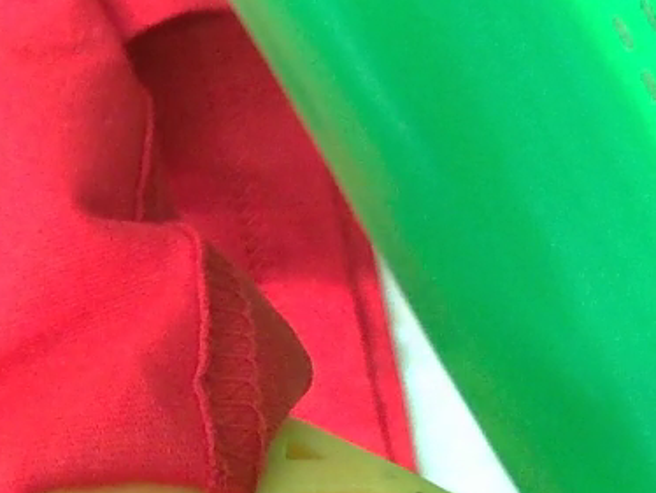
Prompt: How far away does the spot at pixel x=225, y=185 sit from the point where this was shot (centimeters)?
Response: 13.4 cm

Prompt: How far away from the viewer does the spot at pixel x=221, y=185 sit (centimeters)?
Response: 13.4 cm

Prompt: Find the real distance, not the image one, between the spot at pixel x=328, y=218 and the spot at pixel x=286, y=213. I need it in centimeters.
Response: 0.8 cm

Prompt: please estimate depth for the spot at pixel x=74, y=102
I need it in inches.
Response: 4.2 in

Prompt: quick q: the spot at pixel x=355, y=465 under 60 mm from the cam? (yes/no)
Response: no

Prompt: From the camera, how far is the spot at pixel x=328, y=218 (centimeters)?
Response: 13.6 cm

